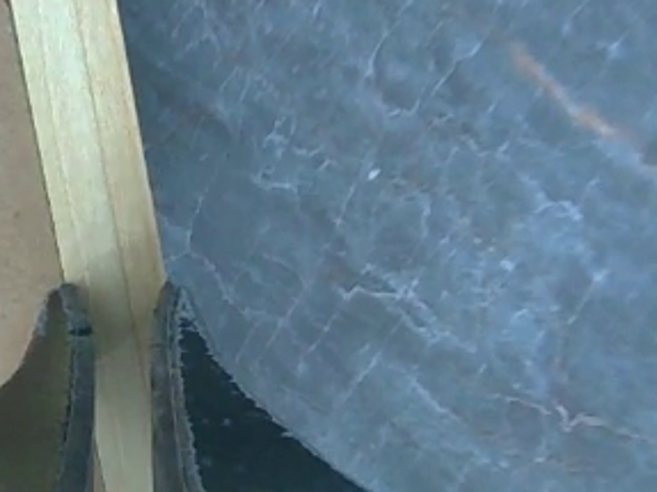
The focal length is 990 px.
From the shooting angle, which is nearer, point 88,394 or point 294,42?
point 88,394

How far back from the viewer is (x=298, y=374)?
0.32 meters

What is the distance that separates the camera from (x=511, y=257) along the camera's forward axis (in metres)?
0.35

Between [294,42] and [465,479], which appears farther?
[465,479]

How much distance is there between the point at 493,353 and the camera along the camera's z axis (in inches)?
14.02

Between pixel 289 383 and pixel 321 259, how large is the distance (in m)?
0.04

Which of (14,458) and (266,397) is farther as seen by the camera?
(266,397)

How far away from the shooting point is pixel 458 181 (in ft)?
1.11

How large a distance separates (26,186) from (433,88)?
138mm

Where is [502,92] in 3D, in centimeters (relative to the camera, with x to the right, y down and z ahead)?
(5.5, -5.1, 33.9)

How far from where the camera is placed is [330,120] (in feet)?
1.02

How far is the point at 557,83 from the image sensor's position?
0.35 meters

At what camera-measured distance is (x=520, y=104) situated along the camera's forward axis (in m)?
0.34

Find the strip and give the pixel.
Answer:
[113,300]

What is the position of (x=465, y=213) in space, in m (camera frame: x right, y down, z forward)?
(0.043, -0.011, 0.341)

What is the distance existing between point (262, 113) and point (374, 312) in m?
0.08

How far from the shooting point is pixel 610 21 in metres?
0.35

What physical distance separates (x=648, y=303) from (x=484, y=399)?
0.246 feet
